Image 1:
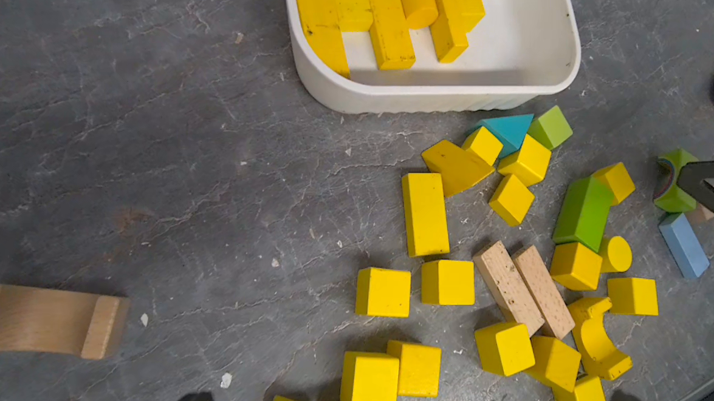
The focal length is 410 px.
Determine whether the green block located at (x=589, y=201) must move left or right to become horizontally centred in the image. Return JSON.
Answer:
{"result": "left"}
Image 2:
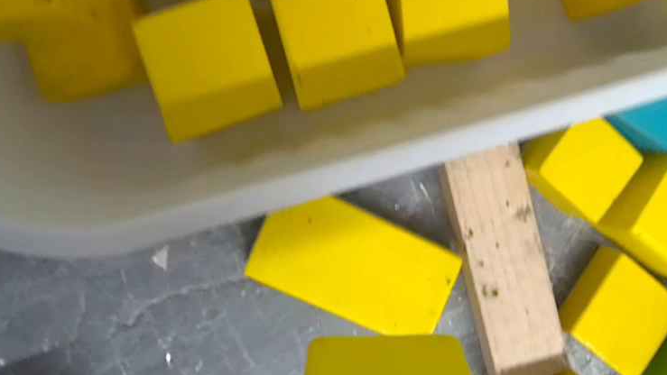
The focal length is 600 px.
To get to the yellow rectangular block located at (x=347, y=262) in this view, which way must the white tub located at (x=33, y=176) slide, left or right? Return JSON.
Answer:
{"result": "right"}
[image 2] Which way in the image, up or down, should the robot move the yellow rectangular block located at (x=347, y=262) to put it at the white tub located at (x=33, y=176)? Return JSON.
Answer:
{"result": "up"}
